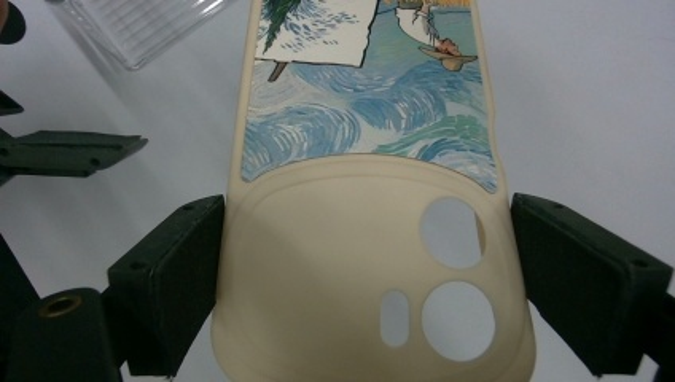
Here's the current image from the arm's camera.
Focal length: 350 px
Q: Find the phone case. Give the pixel, then the depth in centimeters.
A: (351,271), 8cm
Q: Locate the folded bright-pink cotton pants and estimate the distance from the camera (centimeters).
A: No folded bright-pink cotton pants in this image.
